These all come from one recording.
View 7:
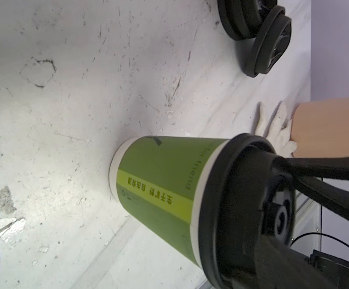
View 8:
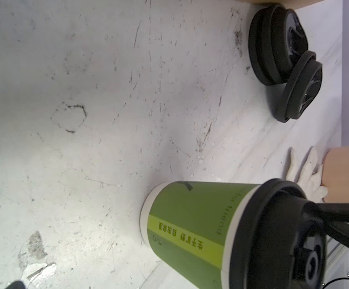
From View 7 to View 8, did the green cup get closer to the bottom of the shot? Yes.
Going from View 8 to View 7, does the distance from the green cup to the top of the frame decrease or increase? Decrease.
